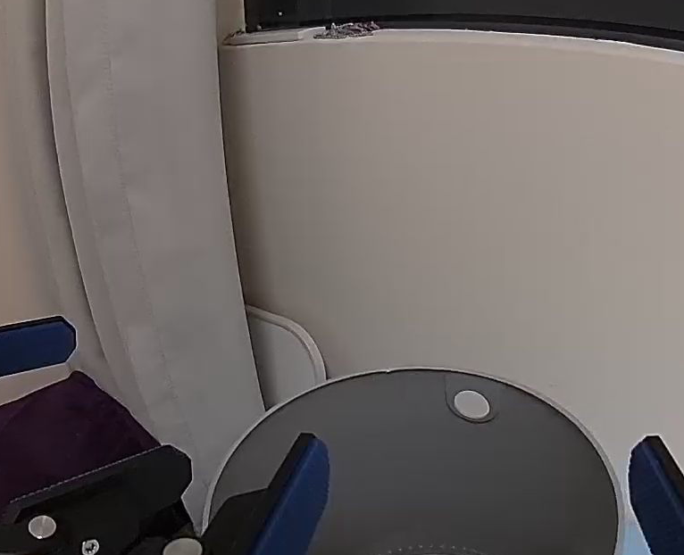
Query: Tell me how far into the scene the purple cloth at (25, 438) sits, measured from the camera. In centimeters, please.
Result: About 64.2 centimeters
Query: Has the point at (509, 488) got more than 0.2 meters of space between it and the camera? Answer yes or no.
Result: Yes
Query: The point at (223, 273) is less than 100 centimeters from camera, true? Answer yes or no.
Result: Yes
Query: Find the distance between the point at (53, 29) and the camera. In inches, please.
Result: About 14.8 inches
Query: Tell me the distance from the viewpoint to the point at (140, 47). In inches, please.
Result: About 15.9 inches
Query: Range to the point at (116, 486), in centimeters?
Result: About 10.8 centimeters
